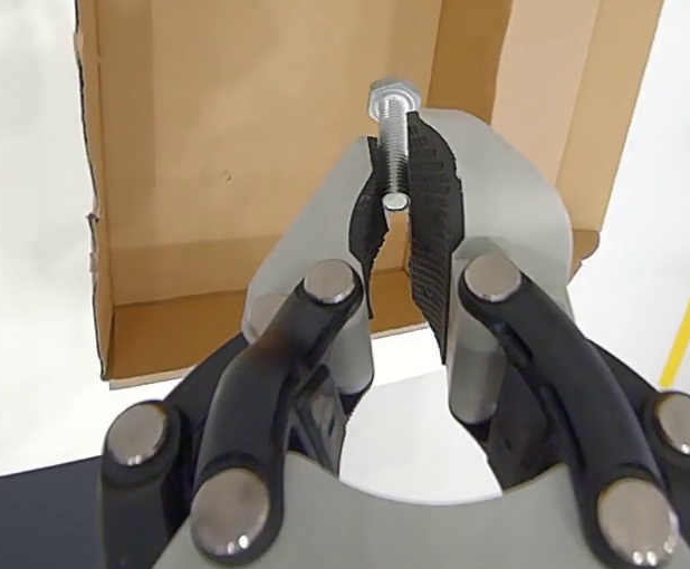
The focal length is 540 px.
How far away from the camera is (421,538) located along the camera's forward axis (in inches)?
2.54

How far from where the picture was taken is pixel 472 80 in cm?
31.7

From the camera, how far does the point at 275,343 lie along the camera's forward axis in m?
0.086

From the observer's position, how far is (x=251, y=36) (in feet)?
0.997

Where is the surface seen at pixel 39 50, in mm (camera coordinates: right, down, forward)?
(-159, -119, 283)

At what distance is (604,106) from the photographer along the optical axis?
459 millimetres

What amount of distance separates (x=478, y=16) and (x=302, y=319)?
0.279 m

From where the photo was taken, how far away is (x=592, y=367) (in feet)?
0.247

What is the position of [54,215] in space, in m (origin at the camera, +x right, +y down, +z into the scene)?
(-0.166, -0.041, 0.337)

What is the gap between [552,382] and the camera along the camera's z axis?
0.076 m

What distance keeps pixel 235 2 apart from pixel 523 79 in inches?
7.17

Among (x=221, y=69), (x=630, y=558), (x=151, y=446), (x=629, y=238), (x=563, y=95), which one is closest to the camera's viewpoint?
(x=630, y=558)

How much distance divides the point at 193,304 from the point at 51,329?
0.081 meters

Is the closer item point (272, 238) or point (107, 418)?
point (272, 238)

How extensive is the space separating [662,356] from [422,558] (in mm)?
2311

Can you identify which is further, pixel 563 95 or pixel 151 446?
pixel 563 95

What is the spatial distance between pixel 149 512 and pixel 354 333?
0.116 ft

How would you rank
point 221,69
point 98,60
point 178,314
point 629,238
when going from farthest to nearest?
1. point 629,238
2. point 178,314
3. point 221,69
4. point 98,60

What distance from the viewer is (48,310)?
370 millimetres

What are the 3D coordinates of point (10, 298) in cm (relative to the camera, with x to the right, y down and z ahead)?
(-19.5, 0.5, 35.8)

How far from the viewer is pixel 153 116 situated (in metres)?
0.315

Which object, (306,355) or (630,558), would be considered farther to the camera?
(306,355)
